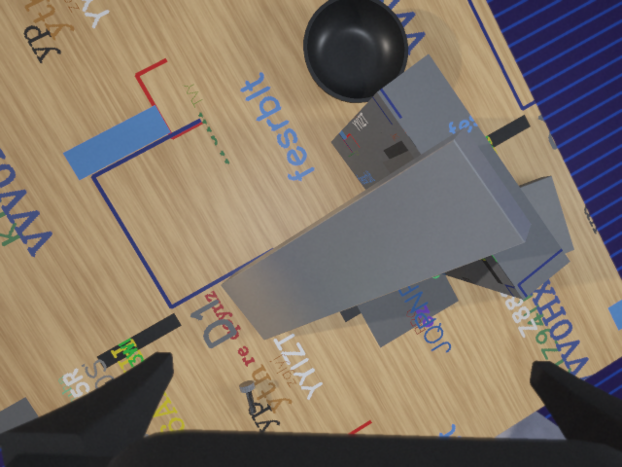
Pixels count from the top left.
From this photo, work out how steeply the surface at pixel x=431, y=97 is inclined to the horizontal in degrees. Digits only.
0

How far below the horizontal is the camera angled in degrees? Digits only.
83

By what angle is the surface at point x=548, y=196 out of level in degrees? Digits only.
0

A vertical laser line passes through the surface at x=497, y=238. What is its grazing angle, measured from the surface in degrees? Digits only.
42

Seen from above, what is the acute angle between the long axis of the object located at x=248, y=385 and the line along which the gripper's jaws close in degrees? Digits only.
76

